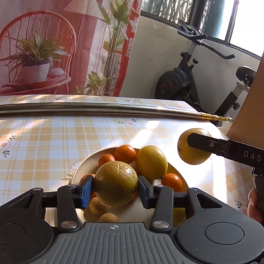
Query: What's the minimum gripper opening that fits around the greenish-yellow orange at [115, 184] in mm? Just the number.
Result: 38
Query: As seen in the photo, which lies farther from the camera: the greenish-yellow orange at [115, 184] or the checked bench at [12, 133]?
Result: checked bench
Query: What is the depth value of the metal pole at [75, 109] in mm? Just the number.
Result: 404
